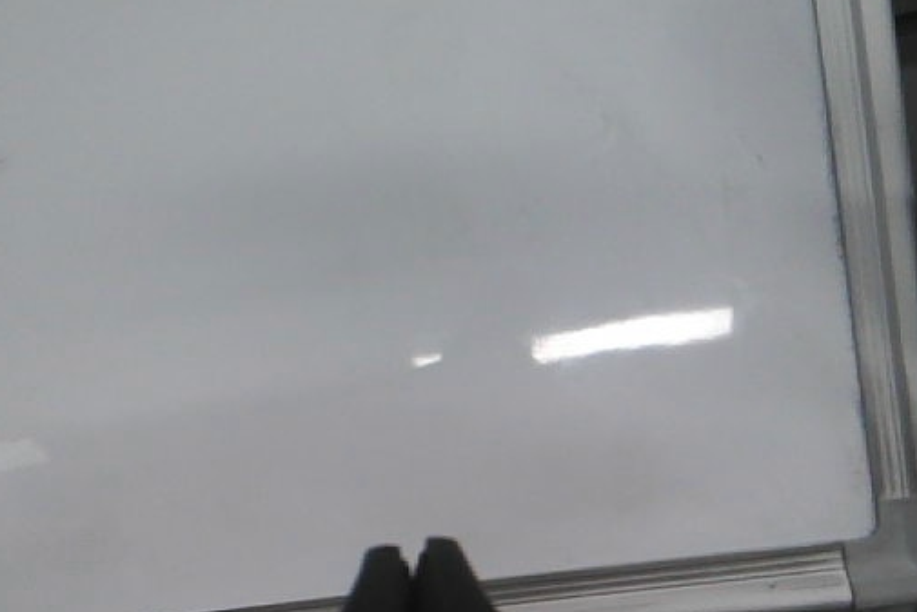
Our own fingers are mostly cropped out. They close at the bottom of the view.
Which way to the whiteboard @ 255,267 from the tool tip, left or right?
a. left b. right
a

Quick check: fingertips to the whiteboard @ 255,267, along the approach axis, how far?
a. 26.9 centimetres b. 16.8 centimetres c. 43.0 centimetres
b

